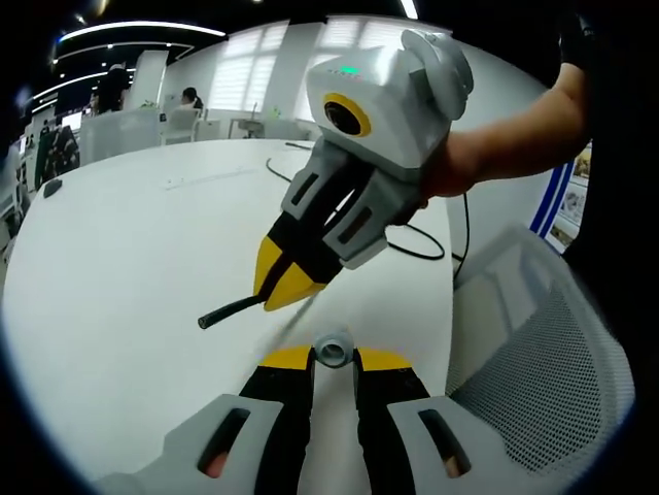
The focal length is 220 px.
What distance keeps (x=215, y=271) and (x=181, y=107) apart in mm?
3035

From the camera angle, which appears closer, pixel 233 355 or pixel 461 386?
pixel 233 355

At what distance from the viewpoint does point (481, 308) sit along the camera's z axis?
0.28 meters

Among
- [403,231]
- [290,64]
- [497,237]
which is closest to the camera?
[497,237]

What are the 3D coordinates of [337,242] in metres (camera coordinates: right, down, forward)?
(0.003, -0.004, 0.135)

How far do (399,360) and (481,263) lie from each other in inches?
14.20

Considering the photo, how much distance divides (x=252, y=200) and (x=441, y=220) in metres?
0.60

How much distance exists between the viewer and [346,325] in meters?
0.21

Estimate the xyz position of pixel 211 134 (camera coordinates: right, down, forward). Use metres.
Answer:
(-1.999, -1.898, 2.819)

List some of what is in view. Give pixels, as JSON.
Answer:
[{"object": "mesh chair", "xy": [535, 352]}, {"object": "cable gland", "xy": [332, 350]}]

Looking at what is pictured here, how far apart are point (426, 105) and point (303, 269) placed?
0.12 m

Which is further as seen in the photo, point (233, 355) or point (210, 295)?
point (210, 295)

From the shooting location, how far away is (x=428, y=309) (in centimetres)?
26.8

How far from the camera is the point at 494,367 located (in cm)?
16.2

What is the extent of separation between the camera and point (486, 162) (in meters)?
0.14

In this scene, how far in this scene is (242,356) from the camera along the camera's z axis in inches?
6.03

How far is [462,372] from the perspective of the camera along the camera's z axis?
19.1cm

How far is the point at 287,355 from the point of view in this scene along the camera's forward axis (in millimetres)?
96
